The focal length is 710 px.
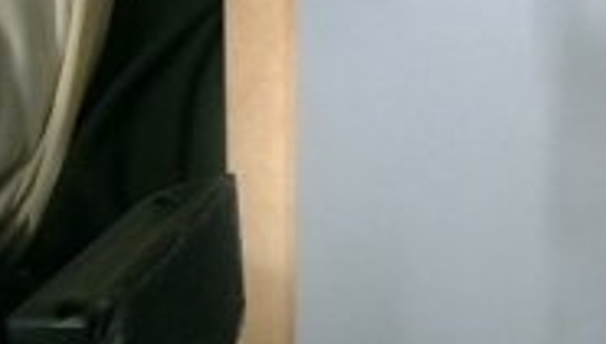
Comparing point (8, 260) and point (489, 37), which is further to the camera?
point (8, 260)

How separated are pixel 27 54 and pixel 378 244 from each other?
0.564 feet

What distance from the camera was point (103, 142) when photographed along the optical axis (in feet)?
1.172

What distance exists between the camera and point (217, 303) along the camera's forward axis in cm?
9.2

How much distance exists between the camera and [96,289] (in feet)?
0.236

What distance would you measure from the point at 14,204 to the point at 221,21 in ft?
0.450

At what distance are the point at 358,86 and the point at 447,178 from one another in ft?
0.160

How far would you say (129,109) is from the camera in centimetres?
35.3

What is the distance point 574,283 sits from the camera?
0.259m

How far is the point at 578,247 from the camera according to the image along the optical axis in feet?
0.844

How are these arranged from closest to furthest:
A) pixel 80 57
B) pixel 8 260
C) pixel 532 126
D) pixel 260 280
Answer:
pixel 532 126
pixel 260 280
pixel 80 57
pixel 8 260

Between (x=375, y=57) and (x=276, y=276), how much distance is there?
100 millimetres

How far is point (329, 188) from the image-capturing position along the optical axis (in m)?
0.281

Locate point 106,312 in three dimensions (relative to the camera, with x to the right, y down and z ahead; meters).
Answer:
(-0.017, 0.013, 0.069)

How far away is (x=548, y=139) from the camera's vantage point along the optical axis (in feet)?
0.842

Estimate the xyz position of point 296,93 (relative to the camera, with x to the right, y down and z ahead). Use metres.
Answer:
(-0.001, -0.030, 0.282)

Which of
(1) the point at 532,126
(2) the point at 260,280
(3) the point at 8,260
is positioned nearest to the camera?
(1) the point at 532,126

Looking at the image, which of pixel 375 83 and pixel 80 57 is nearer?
pixel 375 83

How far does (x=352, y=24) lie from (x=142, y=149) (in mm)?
133

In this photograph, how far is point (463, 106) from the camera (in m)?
0.264

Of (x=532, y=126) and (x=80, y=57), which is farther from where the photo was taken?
(x=80, y=57)

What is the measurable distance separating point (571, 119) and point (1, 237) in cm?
28.4

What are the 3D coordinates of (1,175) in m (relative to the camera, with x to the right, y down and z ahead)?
(-0.136, 0.002, 0.361)
